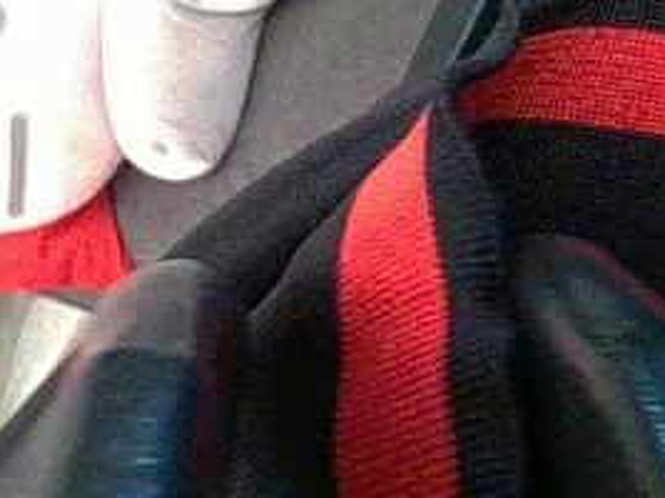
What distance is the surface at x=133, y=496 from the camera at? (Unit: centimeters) Approx. 6.0 centimeters.
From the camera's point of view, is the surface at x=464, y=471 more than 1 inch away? Yes.
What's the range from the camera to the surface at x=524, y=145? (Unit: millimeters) Approx. 114 millimeters.
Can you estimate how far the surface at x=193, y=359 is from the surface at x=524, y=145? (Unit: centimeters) Approx. 5.6 centimeters.
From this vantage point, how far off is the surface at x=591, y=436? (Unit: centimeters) Approx. 6.9 centimeters.
